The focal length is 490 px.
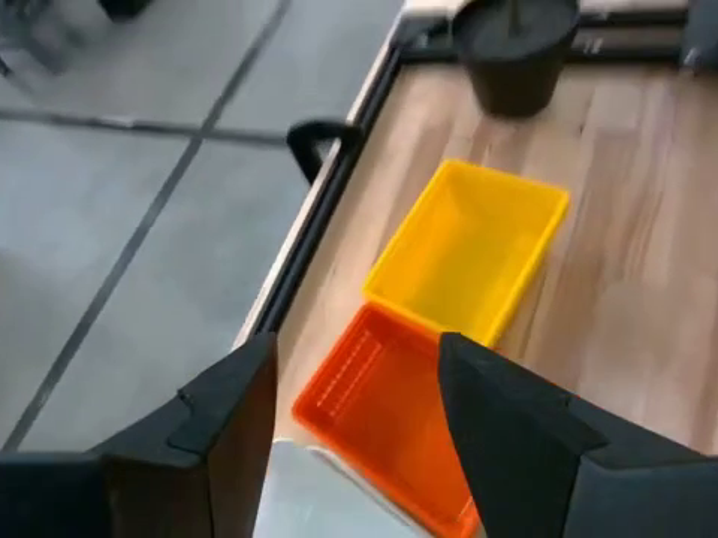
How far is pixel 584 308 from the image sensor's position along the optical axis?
42.1cm

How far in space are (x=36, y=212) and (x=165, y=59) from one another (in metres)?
0.98

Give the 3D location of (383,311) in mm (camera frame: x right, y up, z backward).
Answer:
(20, -35, -405)

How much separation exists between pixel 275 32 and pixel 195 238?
1095 millimetres

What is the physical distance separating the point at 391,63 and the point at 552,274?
0.34 metres

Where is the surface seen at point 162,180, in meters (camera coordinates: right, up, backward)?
(-0.810, 0.366, -1.934)

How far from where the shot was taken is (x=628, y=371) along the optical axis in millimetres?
389

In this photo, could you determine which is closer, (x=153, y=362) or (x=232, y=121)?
(x=153, y=362)

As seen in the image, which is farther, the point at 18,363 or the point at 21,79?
the point at 21,79

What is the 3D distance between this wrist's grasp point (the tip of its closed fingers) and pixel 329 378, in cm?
31.5

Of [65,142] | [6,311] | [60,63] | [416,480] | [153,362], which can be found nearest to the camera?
[416,480]

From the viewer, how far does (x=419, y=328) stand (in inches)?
15.54

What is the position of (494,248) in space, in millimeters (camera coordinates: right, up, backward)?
(125, 19, -462)

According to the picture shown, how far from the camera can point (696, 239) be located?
42.1 centimetres

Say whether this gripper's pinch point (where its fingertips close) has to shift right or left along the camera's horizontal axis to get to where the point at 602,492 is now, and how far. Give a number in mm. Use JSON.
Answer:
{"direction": "right", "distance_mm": 27}

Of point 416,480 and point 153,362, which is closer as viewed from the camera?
point 416,480

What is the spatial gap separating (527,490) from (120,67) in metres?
2.93

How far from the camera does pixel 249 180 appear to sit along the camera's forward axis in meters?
1.77

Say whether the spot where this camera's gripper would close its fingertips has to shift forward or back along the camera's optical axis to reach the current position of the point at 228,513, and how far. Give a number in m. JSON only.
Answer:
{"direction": "back", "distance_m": 0.044}

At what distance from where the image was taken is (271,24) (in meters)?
2.22

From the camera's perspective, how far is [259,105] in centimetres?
197.0

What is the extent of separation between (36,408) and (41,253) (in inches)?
28.29

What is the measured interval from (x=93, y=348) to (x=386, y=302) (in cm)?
156.4

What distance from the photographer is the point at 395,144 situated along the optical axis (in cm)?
56.9

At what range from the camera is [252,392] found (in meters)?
0.08

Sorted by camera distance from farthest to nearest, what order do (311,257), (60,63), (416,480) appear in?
1. (60,63)
2. (311,257)
3. (416,480)

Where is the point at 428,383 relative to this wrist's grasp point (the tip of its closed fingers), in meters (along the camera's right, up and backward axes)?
(0.058, -0.079, -0.315)
